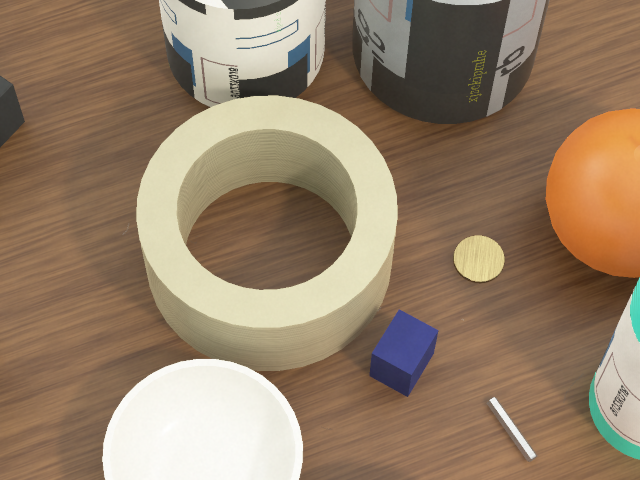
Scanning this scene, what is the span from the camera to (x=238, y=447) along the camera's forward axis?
2.137 ft

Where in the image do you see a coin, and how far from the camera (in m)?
[478,259], 0.693 m

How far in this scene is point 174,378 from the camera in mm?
645

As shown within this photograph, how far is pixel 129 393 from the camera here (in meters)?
0.64

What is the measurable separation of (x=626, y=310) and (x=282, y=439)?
0.15 m

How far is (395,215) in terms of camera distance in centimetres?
65.1

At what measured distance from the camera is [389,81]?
70.4cm

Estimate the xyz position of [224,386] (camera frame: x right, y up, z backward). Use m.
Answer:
(-0.040, -0.061, -0.650)

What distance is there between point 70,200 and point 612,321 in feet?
0.82

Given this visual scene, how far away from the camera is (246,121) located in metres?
0.67

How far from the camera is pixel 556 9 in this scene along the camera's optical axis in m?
0.76

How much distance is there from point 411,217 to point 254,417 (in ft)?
0.40

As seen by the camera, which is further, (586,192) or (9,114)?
(9,114)

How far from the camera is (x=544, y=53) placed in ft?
2.44

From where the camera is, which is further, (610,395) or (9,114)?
(9,114)

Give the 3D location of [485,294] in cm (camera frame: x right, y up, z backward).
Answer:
(7.3, -2.4, -68.8)

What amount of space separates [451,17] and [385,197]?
8.0 centimetres
